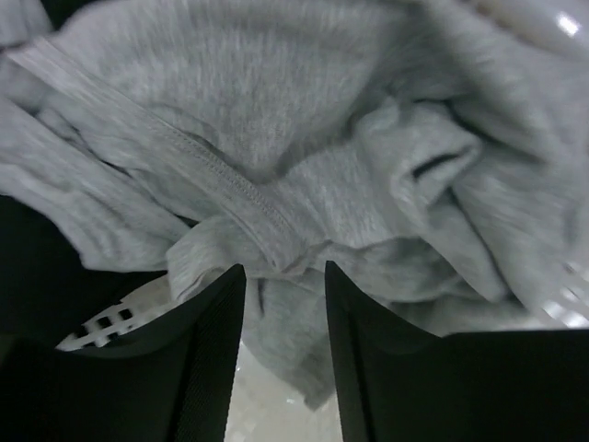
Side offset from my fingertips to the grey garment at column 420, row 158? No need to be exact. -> Right: 5 cm.
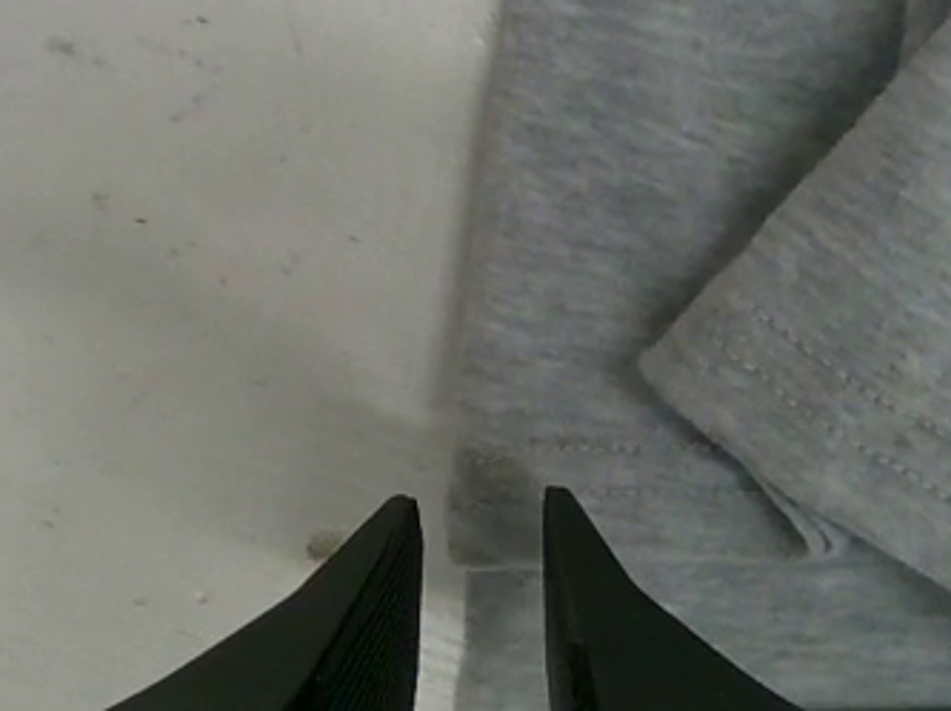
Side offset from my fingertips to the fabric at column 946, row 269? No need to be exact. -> Right: 5 cm.
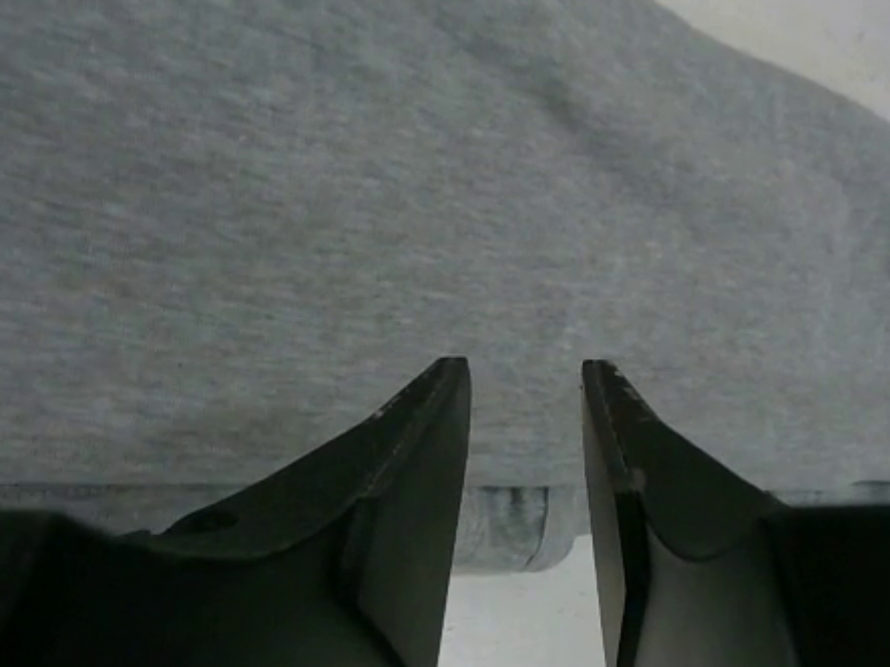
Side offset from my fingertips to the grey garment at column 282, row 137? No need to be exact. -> Left: 6 cm.
